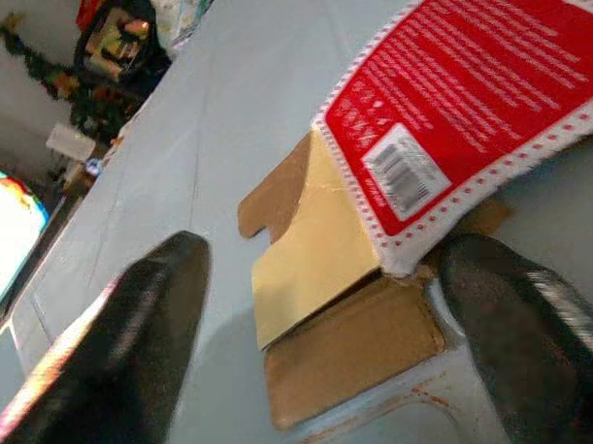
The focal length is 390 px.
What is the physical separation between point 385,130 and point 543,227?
0.179ft

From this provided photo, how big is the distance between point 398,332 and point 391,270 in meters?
0.016

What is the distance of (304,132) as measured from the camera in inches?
6.94

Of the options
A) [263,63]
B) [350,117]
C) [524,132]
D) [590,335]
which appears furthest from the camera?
[263,63]

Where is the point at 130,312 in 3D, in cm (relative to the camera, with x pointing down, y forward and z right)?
(1.5, 6.3, -2.7)

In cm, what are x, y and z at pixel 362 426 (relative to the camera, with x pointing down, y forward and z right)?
(5.2, 9.9, 1.7)

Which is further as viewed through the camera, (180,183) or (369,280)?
(180,183)

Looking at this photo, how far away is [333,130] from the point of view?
0.147m

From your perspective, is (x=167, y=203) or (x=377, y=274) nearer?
(x=377, y=274)

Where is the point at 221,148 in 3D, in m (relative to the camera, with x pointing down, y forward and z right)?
(-0.044, 0.236, -0.045)

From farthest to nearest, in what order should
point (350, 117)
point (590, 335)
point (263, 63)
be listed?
point (263, 63), point (350, 117), point (590, 335)

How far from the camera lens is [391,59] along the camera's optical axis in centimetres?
13.8

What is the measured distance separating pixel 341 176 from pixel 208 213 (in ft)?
0.323

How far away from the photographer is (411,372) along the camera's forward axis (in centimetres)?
9.6

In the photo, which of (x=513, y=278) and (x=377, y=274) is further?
(x=377, y=274)

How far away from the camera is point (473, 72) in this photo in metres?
0.109

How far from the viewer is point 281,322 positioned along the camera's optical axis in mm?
128

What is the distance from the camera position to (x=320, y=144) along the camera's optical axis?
154 millimetres

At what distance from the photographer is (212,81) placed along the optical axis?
308 millimetres

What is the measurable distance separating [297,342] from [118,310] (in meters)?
0.070

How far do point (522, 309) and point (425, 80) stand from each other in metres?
0.078

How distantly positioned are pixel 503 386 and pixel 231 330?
9.9 cm

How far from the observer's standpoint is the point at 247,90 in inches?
9.85
